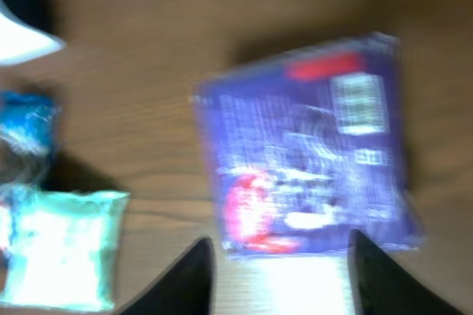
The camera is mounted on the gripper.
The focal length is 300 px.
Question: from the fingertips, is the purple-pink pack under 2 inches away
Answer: no

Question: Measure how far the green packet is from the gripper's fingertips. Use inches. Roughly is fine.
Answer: 10

